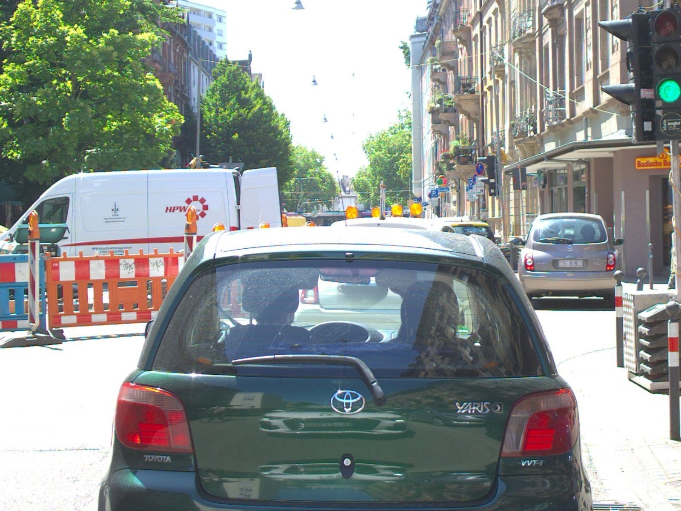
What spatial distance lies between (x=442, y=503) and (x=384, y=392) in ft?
1.24

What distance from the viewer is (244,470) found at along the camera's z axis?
448 centimetres

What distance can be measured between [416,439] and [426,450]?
5cm

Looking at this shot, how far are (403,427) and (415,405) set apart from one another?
0.26 ft

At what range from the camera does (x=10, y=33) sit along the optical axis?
146 feet

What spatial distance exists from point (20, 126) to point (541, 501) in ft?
114

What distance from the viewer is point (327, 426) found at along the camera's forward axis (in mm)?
4142

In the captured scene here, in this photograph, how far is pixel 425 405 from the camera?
4.45 m

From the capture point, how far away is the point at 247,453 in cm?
446

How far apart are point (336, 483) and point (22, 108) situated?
37.1m

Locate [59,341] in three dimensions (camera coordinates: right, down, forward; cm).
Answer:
(-353, 107, 1835)

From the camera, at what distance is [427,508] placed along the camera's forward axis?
440 cm

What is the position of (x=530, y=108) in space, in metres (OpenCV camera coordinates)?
(7.34, -5.61, 56.01)

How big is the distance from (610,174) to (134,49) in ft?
43.1

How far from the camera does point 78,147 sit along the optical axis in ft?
143

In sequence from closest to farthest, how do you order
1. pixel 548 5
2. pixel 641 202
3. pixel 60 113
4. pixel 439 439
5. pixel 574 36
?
pixel 439 439
pixel 641 202
pixel 60 113
pixel 574 36
pixel 548 5

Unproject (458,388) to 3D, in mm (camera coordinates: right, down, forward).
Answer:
(372, 415, 4590)

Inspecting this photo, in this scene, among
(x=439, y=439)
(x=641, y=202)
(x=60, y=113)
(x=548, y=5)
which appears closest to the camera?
(x=439, y=439)

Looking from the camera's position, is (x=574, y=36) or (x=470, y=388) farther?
(x=574, y=36)

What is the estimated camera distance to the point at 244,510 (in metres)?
4.46

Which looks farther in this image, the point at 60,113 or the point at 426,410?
the point at 60,113

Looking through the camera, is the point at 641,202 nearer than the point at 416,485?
No

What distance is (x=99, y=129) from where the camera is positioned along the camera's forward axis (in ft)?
137
